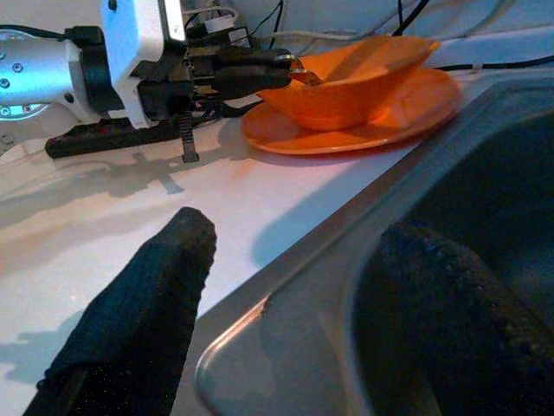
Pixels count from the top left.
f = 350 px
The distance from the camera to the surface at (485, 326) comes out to 6.1 cm.
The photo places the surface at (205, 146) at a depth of 40.5 cm.
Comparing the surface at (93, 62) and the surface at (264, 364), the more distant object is the surface at (93, 62).
